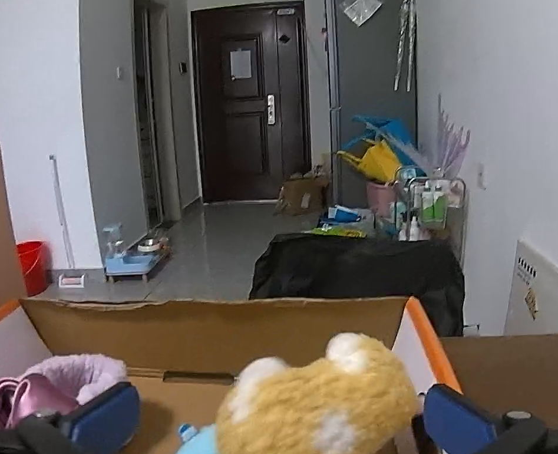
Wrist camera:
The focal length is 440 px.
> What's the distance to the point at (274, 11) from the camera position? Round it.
About 166 inches.
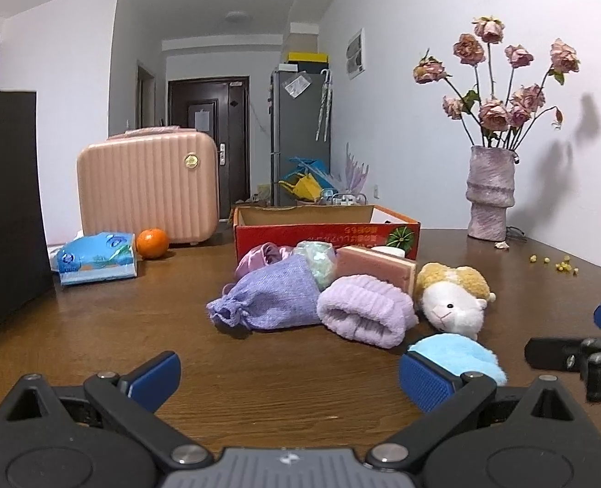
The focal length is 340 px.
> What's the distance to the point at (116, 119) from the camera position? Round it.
About 105 inches.
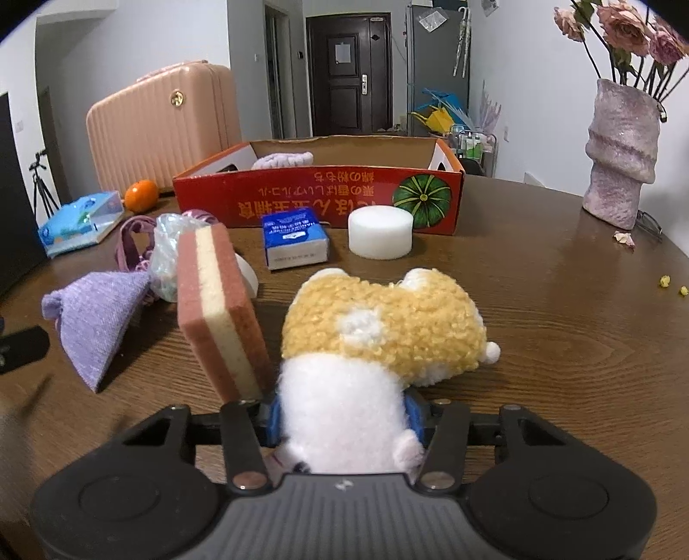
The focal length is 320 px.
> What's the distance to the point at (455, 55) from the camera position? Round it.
About 79 inches.
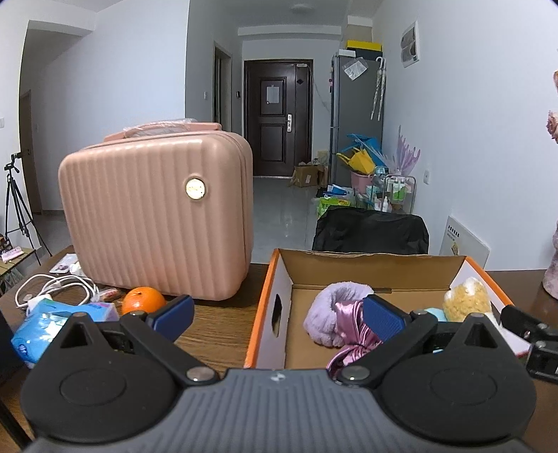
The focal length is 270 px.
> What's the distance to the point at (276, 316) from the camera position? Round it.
About 12 inches.
